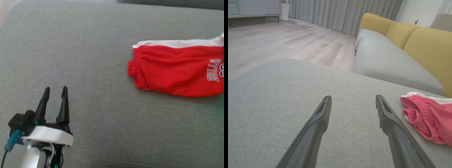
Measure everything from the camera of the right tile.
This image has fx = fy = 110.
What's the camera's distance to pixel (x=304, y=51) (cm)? 155.9 cm
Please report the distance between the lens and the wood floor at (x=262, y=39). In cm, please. 157.8 cm
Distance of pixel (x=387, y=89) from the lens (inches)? 14.8 in
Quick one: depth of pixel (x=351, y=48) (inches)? 88.0 in
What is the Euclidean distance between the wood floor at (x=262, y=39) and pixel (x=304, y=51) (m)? 0.553 m
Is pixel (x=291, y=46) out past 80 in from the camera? no
